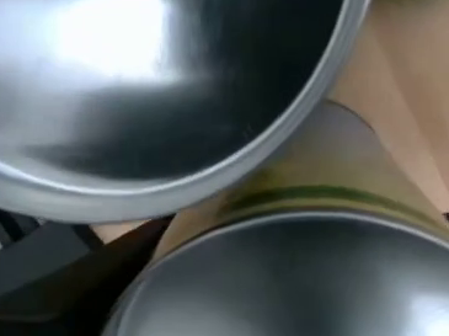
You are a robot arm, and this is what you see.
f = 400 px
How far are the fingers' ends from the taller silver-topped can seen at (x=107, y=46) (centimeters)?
7.8 centimeters

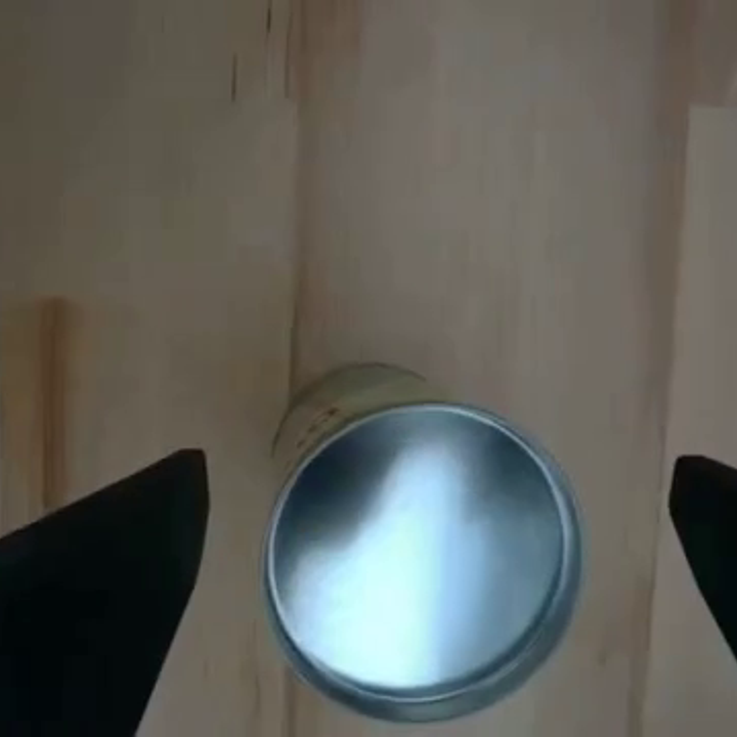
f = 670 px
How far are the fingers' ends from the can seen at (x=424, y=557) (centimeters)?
2.7 centimeters

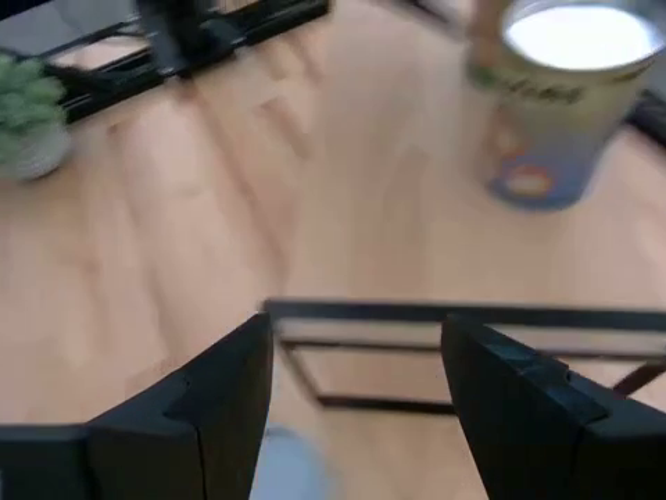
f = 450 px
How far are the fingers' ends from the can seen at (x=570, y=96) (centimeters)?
16.4 centimeters

